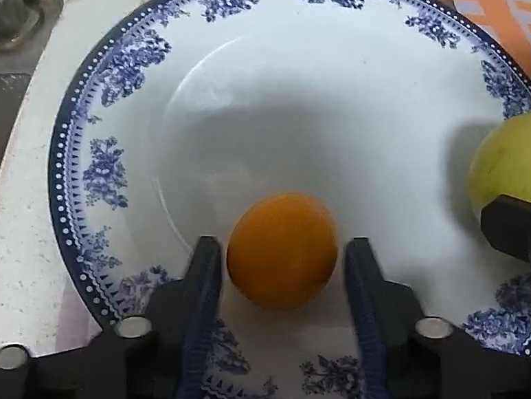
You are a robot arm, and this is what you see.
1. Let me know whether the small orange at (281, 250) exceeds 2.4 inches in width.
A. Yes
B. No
B
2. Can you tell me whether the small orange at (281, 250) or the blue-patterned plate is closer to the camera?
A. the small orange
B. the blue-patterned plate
A
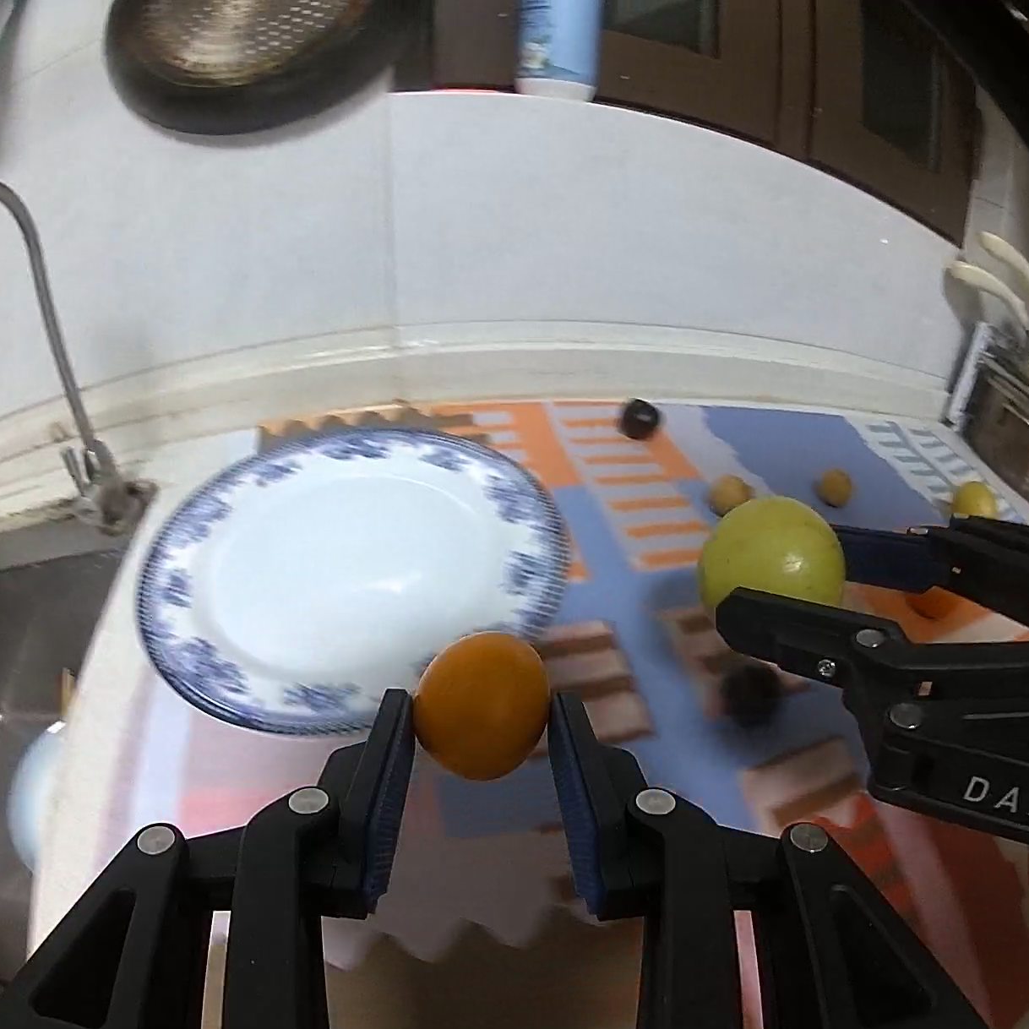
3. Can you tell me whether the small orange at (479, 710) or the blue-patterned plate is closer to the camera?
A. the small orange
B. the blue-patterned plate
A
